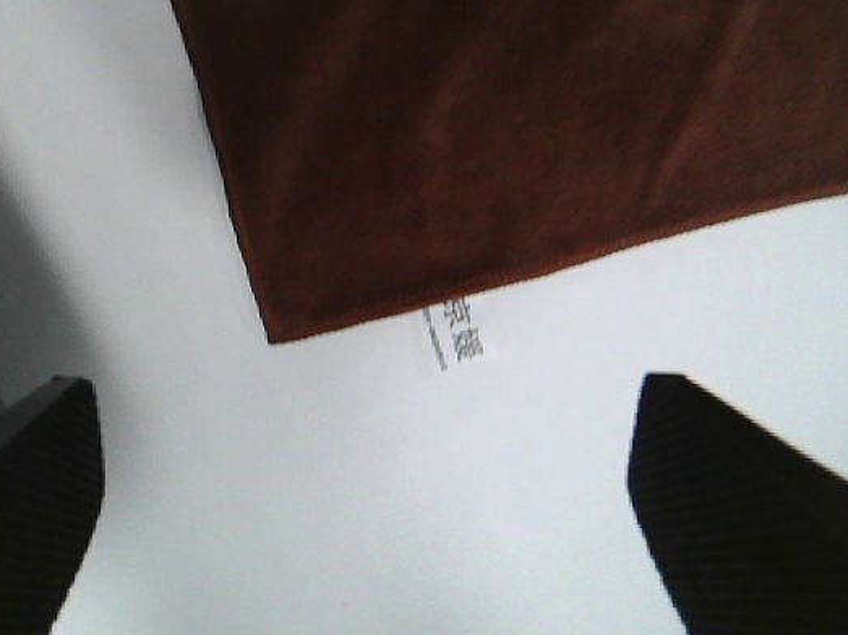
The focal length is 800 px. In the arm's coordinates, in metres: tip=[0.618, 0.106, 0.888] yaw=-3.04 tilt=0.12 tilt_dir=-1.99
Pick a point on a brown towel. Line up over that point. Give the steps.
Brown towel: at (479, 80)
Where the gripper would land: (330, 200)
Offset right in the image ≈ 0.049 m
Offset up in the image ≈ 0.041 m
Image right, in the arm's axes = (cos(yaw), sin(yaw)) = (cos(-3.04), sin(-3.04)) = (-0.995, -0.101)
Image up, in the arm's axes = (-sin(yaw), cos(yaw)) = (0.101, -0.995)
Move = offset right × image right + offset up × image up = 0.049 × (-0.995, -0.101) + 0.041 × (0.101, -0.995) = (-0.045, -0.046) m
Goal = tip + move = (0.618, 0.106) + (-0.045, -0.046) = (0.573, 0.060) m
Length of the move = √((-0.045)² + (-0.046)²) = 0.064 m
Lined up before moving (within 0.02 m)? 0.064 ≥ 0.02, so no
